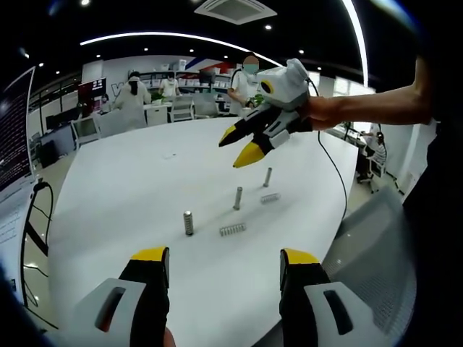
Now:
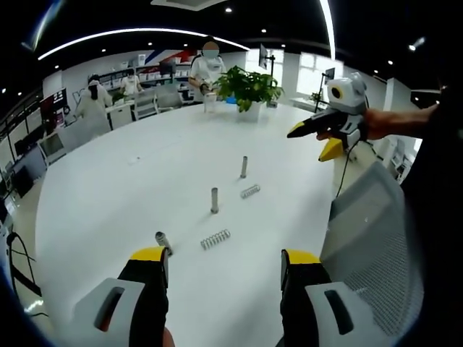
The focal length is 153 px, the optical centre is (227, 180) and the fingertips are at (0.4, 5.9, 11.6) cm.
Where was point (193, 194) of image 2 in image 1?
[219, 192]
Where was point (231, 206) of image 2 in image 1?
[251, 207]
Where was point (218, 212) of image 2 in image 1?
[239, 209]
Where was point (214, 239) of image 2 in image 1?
[231, 229]
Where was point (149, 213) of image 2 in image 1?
[174, 203]
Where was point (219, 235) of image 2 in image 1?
[236, 226]
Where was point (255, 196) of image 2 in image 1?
[273, 203]
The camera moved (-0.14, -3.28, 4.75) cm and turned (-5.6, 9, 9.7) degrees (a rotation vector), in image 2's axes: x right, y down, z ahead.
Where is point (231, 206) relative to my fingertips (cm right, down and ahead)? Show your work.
Match in image 1: (251, 207)
Lens distortion: small
With the camera's turn undone = (251, 207) rotated by (5.6, -9, -9.7) degrees = (230, 189)
Disparity in y = 189 − 206 = -17 px
Pixels from centre = 189 − 180 = 9 px
Depth = (focal length × move down − pixels from centre × move ahead) / disparity = (153 × (-3.28) − 9 × 4.75) / (-17) = (-501.84 − 42.75) / (-17) = -544.59 / (-17) = 32.0 cm
Right of the camera = (x − centre x) × depth / focal length = (231 − 227) × 32.0 / 153 = 0.8 cm
Down from the camera = (y − centre y) × depth / focal length = (206 − 180) × 32.0 / 153 = 5.4 cm
From the fingertips = (right, down, depth) − fingertips = (0.8, 5.4, 32.0) − (0.4, 5.9, 11.6) = (0.4, -0.5, 20.4) cm
If I closed now, would that point be between the fingertips? no
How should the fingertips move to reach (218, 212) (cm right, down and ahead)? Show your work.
Match in image 1: (239, 209)
Lens distortion: small
With the camera's turn undone = (239, 209) rotated by (5.6, -9, -9.7) degrees = (218, 193)
Disparity in y = 193 − 212 = -19 px
Pixels from centre = 193 − 180 = 13 px
Depth = (focal length × move down − pixels from centre × move ahead) / disparity = (153 × (-3.28) − 13 × 4.75) / (-19) = (-501.84 − 61.75) / (-19) = -563.59 / (-19) = 29.7 cm
Right of the camera ≈ -1.9 cm
Down from the camera ≈ 6.3 cm
From the fingertips = (right, down, depth) − fingertips = (-1.9, 6.3, 29.7) − (0.4, 5.9, 11.6) = (-2.3, 0.4, 18.1) cm
If I closed now, would that point be between the fingertips? no
